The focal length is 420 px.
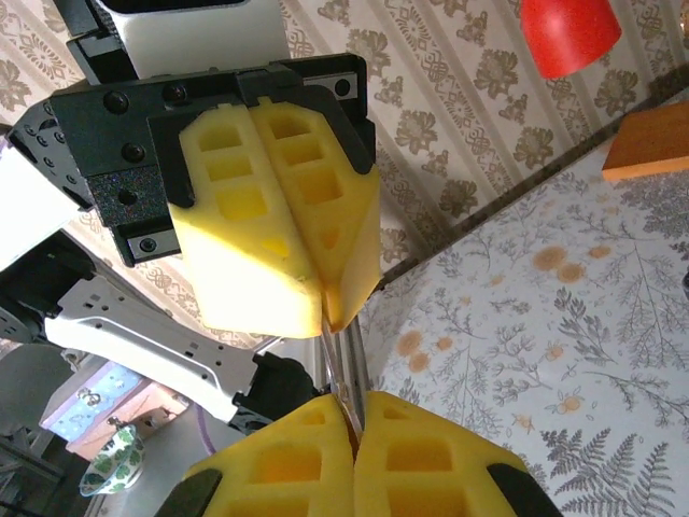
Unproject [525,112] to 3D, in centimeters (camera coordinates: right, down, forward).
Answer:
(27.8, -22.7, 65.0)

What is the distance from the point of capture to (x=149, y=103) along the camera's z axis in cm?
12.5

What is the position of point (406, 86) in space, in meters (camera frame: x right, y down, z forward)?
(0.087, -0.253, 0.619)

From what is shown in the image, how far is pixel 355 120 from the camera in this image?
161 mm

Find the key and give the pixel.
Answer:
[342,361]

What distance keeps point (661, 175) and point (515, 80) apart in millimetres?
248

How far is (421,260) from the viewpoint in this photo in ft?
2.487

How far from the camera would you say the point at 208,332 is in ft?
2.564

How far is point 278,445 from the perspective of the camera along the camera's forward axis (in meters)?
0.071

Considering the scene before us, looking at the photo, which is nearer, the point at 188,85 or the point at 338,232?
the point at 338,232

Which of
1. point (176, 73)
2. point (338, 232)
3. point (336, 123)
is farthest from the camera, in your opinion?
point (176, 73)

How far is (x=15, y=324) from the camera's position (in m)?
0.368

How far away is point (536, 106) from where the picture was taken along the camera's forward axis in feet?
2.120

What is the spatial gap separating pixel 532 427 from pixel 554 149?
1.581 feet

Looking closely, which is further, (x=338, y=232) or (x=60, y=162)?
(x=60, y=162)

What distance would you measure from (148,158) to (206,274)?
0.059 metres

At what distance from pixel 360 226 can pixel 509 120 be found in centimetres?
64.5

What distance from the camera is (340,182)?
103 mm
